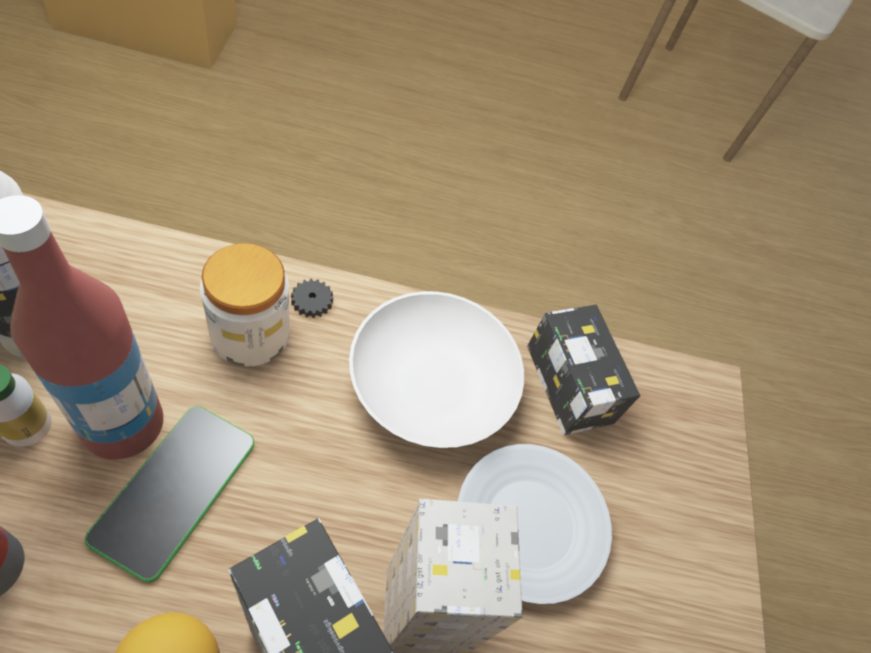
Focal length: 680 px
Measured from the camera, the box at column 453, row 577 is seventeen inches away.
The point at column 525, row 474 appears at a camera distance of twenty-seven inches.
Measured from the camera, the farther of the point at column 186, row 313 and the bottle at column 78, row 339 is the point at column 186, row 313.
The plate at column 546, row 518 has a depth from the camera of twenty-seven inches.
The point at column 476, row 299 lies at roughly sixty-six inches from the camera.
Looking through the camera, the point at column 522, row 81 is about eighty-five inches away.
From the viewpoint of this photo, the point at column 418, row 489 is twenty-six inches away.
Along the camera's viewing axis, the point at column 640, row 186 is seventy-nine inches out.
